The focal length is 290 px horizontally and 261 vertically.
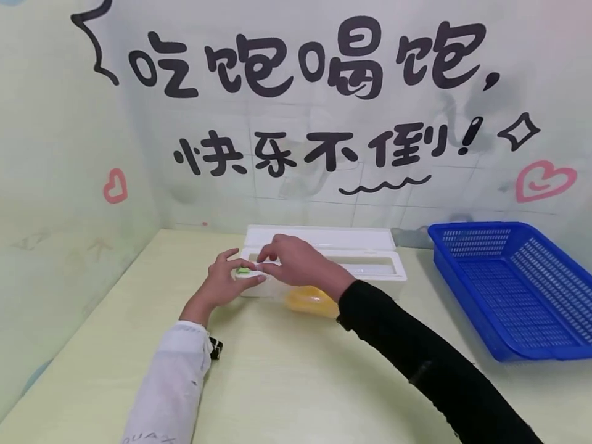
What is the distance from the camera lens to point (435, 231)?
66.0cm

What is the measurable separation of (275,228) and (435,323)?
406 mm

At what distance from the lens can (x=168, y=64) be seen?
529 millimetres

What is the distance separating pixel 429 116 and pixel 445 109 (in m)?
0.031

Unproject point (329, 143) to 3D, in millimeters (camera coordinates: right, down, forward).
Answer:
(68, -175, 596)

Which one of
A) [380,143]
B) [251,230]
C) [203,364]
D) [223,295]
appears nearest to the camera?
[203,364]

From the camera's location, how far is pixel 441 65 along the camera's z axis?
47.8 centimetres

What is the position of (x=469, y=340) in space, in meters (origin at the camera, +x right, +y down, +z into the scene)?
(0.328, 0.247, 0.544)

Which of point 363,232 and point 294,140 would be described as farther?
point 363,232

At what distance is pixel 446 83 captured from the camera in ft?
1.645

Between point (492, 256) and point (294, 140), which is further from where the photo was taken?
point (492, 256)

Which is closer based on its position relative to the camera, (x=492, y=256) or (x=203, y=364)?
(x=203, y=364)

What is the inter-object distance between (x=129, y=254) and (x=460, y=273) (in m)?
0.776

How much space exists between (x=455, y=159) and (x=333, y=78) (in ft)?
1.018

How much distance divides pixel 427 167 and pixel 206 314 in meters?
0.538

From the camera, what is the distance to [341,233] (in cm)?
67.4

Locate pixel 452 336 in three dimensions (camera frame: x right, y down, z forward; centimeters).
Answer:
(30.0, 24.3, 55.3)

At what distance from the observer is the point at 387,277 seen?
59.4cm

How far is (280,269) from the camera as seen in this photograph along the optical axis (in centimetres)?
47.8

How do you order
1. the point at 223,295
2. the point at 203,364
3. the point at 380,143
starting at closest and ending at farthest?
1. the point at 203,364
2. the point at 223,295
3. the point at 380,143

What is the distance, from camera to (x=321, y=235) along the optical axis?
66.5 cm

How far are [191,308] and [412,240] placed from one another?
548 mm

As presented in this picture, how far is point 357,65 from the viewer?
0.496 m
